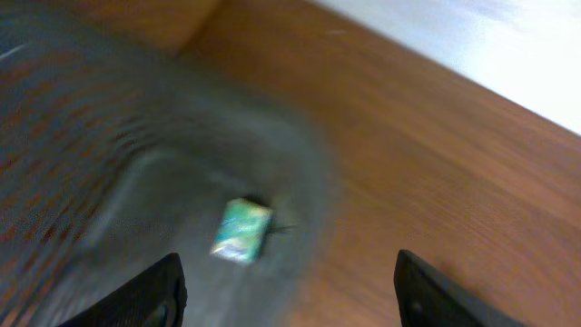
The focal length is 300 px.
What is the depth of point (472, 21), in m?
0.42
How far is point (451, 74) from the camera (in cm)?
52.0
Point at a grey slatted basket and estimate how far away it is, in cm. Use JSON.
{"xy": [140, 142], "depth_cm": 43.5}
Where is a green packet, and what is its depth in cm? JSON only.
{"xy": [247, 216], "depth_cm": 40.2}
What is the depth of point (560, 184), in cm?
47.6
